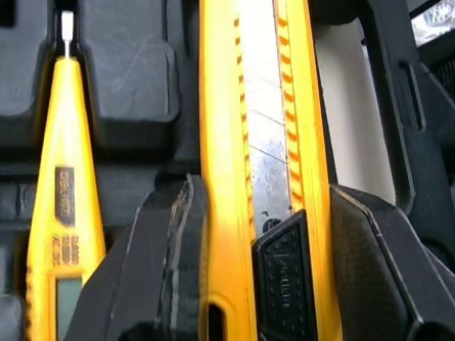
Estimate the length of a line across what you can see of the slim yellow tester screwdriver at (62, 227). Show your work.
True size ≈ 1.5 cm
Edges: (32, 224), (102, 232)
Apparent size = √((102 - 32)² + (232 - 224)²) = 70 px
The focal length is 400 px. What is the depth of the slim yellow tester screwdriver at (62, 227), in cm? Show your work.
Depth = focal length · true size / apparent size = 400 · 1.5 / 70 = 8.6 cm
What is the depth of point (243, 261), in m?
0.089
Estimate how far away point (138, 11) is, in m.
0.107
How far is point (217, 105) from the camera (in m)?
0.096
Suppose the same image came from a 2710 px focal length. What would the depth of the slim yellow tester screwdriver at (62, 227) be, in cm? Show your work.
Depth = focal length · true size / apparent size = 2710 · 1.5 / 70 = 58.1 cm
